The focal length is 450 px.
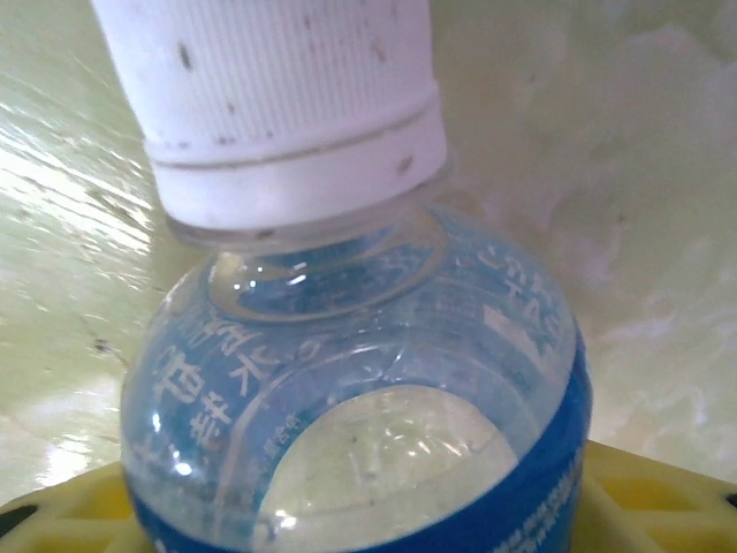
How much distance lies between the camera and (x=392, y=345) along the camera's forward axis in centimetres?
8.6

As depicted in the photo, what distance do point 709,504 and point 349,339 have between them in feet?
0.196

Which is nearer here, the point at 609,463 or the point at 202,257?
the point at 609,463

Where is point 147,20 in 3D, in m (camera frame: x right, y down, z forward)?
(-0.033, -0.038, 0.066)

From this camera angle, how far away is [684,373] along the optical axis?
141 millimetres

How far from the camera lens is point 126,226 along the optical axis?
90mm

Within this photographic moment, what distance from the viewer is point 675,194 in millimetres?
111

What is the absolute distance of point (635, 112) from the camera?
9.9 centimetres

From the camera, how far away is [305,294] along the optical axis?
0.090 meters

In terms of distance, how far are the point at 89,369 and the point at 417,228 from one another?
8.2 cm

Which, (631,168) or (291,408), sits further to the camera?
(631,168)

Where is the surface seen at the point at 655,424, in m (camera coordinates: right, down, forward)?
(0.096, 0.050, 0.150)

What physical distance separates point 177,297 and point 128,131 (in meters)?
0.035

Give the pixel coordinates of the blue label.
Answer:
(564, 426)

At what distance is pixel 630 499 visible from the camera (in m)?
0.070

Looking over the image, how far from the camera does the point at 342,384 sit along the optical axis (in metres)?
0.083

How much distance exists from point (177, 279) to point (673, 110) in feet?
0.384
